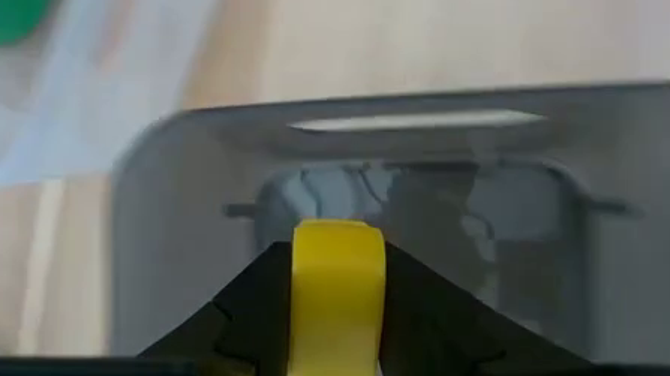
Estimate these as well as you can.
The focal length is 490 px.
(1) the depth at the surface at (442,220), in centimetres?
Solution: Roughly 18.2 centimetres from the viewpoint.
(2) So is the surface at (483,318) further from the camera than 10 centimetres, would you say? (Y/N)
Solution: N.
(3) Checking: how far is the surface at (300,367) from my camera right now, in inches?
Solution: 3.6 inches, roughly.
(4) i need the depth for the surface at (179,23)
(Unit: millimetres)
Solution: It's about 196 millimetres away.
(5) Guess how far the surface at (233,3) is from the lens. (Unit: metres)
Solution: About 0.193 metres from the camera.
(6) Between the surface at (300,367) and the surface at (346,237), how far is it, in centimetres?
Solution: Approximately 2.6 centimetres.
